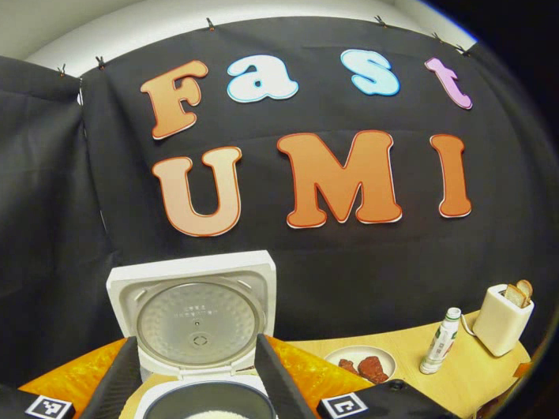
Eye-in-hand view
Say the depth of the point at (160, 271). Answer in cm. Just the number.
28.6
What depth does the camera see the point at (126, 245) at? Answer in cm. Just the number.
85.5
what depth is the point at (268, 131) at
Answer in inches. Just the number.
30.0
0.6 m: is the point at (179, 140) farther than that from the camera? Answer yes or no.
yes
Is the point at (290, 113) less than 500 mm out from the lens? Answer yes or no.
no
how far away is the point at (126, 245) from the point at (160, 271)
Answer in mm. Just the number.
727
